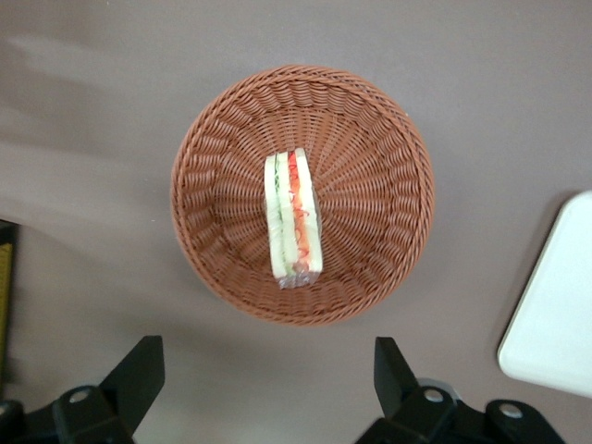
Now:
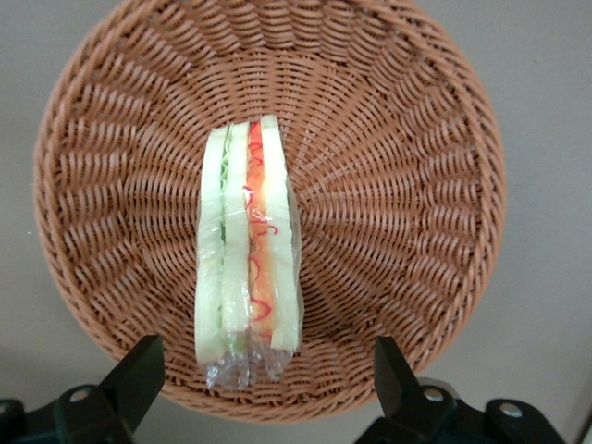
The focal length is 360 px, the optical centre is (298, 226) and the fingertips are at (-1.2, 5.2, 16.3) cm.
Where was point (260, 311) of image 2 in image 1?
[303, 253]
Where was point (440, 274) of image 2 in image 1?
[402, 236]
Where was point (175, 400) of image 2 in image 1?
[250, 315]
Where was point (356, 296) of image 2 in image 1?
[354, 252]
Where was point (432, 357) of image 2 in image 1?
[396, 285]
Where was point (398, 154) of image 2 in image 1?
[375, 166]
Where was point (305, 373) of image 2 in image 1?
[324, 298]
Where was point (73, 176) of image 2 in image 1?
[190, 186]
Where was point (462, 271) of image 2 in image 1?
[412, 234]
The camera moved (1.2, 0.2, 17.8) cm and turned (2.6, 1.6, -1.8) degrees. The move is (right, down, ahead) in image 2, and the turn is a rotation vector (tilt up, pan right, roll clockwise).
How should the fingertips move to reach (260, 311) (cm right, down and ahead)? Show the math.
Same point in image 1: (303, 253)
Lens distortion: small
Without the rotation = (303, 253) rotated by (-2.6, -1.6, 1.8) degrees = (292, 269)
Parallax in y = 269 - 311 = -42 px
Pixels from centre = 269 - 226 = 43 px
Depth = (focal length * move down - pixels from centre * move ahead) / parallax = (360 * 0.2 - 43 * 17.8) / (-42) = (72 - 765.4) / (-42) = -693.4 / (-42) = 16.5 cm
Right of the camera = (x - centre x) * depth / focal length = (260 - 298) * 16.5 / 360 = -1.7 cm
Down from the camera = (y - centre y) * depth / focal length = (311 - 226) * 16.5 / 360 = 3.9 cm
From the fingertips = (right, down, depth) - fingertips = (-1.7, 3.9, 16.5) - (-1.2, 5.2, 16.3) = (-0.5, -1.3, 0.2) cm
Would closing now pinch that exact spot? maybe
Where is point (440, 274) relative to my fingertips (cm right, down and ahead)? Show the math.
Same point in image 1: (402, 236)
Lens distortion: small
Without the rotation = (402, 236) rotated by (-2.6, -1.6, 1.8) degrees = (391, 255)
Parallax in x = 391 - 440 = -49 px
Pixels from centre = 391 - 298 = 93 px
Depth = (focal length * move right - pixels from centre * move ahead) / parallax = (360 * 1.2 - 93 * 17.8) / (-49) = (432 - 1655.4) / (-49) = -1223.4 / (-49) = 25.0 cm
Right of the camera = (x - centre x) * depth / focal length = (440 - 298) * 25.0 / 360 = 9.9 cm
Down from the camera = (y - centre y) * depth / focal length = (274 - 226) * 25.0 / 360 = 3.3 cm
From the fingertips = (right, down, depth) - fingertips = (9.9, 3.3, 25.0) - (-1.2, 5.2, 16.3) = (11.1, -1.9, 8.7) cm
Would closing now pinch that exact spot? no
